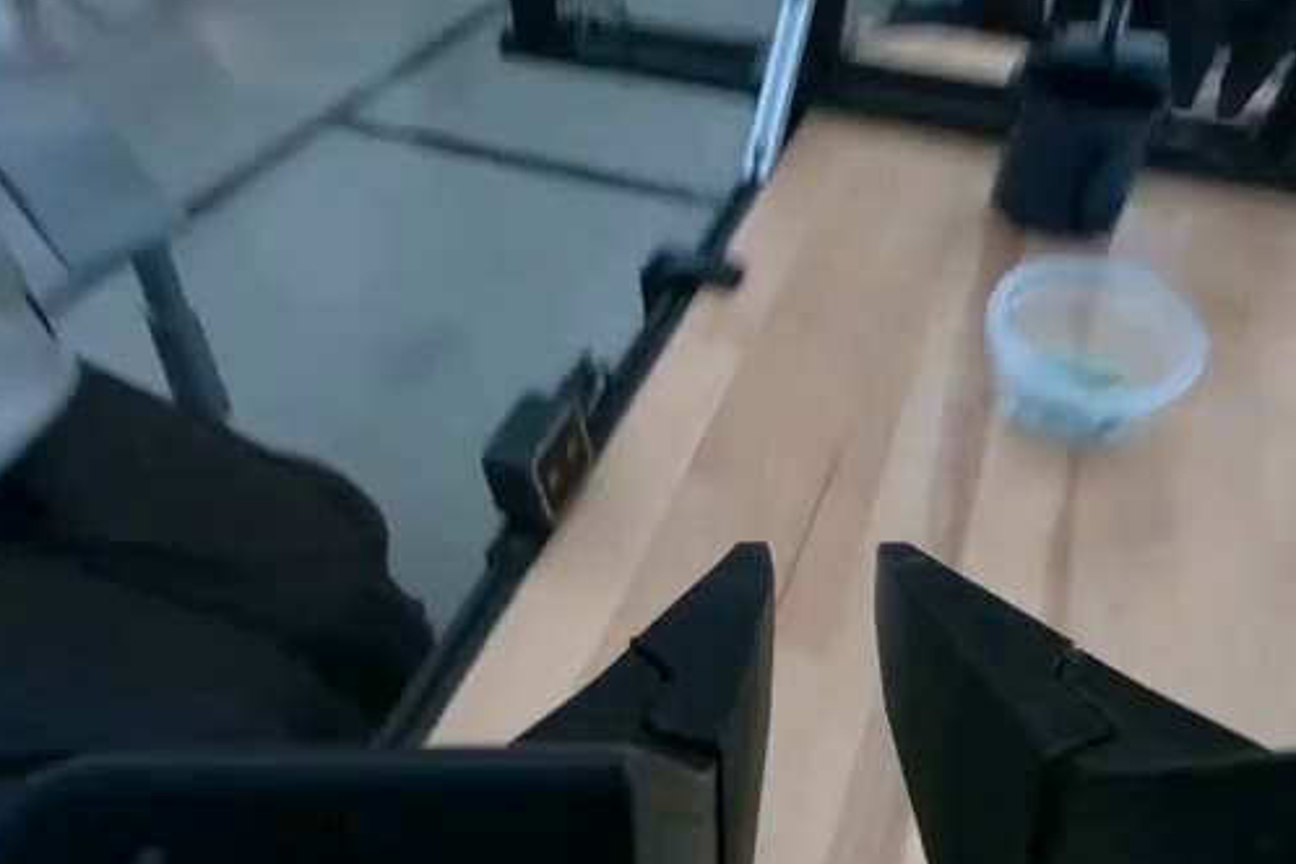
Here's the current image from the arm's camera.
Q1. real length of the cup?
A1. 11.3 centimeters.

